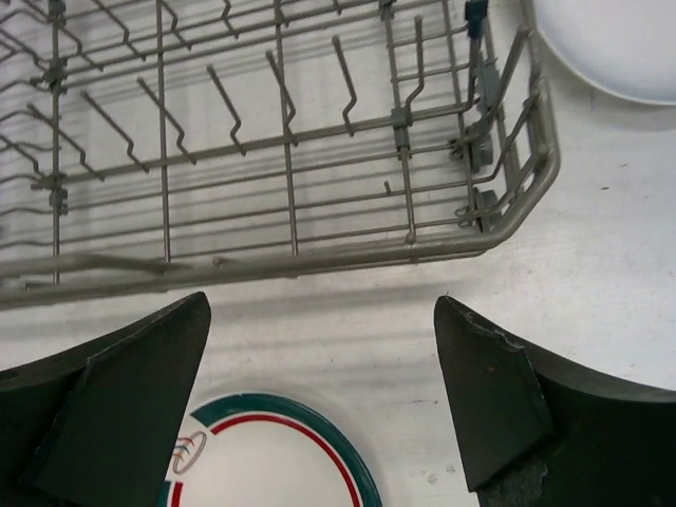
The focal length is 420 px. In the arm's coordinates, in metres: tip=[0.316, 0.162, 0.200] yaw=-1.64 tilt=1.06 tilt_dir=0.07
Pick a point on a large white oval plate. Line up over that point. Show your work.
Large white oval plate: at (616, 42)
Going straight down, the gripper lands at: (386, 317)
Gap right in the image ~ 0.175 m
Gap up in the image ~ 0.204 m
Image right, in the arm's axes = (cos(yaw), sin(yaw)) = (cos(-1.64), sin(-1.64)) = (-0.069, -0.998)
Image up, in the arm's axes = (-sin(yaw), cos(yaw)) = (0.998, -0.069)
Move = gap right * image right + gap up * image up = 0.175 * (-0.069, -0.998) + 0.204 * (0.998, -0.069) = (0.192, -0.189) m
Target = tip + move = (0.316, 0.162) + (0.192, -0.189) = (0.508, -0.027) m
Distance to move = sqrt(0.192**2 + (-0.189)**2) = 0.269 m
Lined up already (within 0.02 m)? 0.269 >= 0.02, so no
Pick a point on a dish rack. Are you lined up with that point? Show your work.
Dish rack: at (207, 142)
Going straight down, the gripper lands at: (386, 317)
Gap right in the image ~ -0.156 m
Gap up in the image ~ 0.152 m
Image right, in the arm's axes = (cos(yaw), sin(yaw)) = (cos(-1.64), sin(-1.64)) = (-0.069, -0.998)
Image up, in the arm's axes = (-sin(yaw), cos(yaw)) = (0.998, -0.069)
Move = gap right * image right + gap up * image up = -0.156 * (-0.069, -0.998) + 0.152 * (0.998, -0.069) = (0.162, 0.145) m
Target = tip + move = (0.316, 0.162) + (0.162, 0.145) = (0.478, 0.307) m
Distance to move = sqrt(0.162**2 + 0.145**2) = 0.217 m
Lined up (within 0.02 m)? 0.217 >= 0.02, so no
